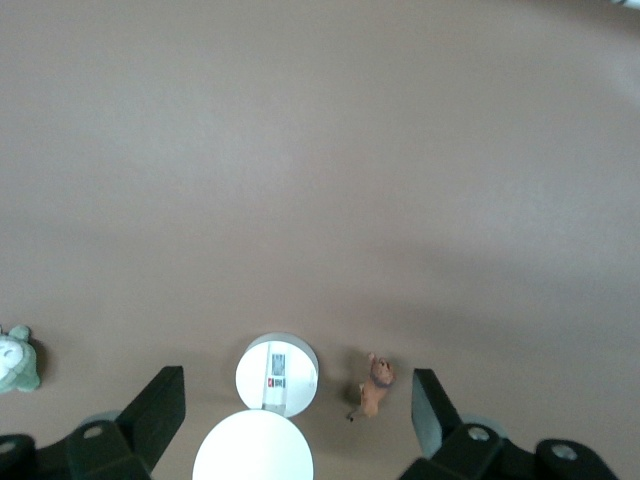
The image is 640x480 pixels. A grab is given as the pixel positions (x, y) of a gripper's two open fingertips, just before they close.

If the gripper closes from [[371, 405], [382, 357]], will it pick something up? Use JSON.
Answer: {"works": false, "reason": "slips"}

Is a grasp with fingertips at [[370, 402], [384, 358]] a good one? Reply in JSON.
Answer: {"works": false, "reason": "slips"}

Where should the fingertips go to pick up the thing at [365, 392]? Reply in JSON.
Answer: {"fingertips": [[360, 380], [392, 391]]}

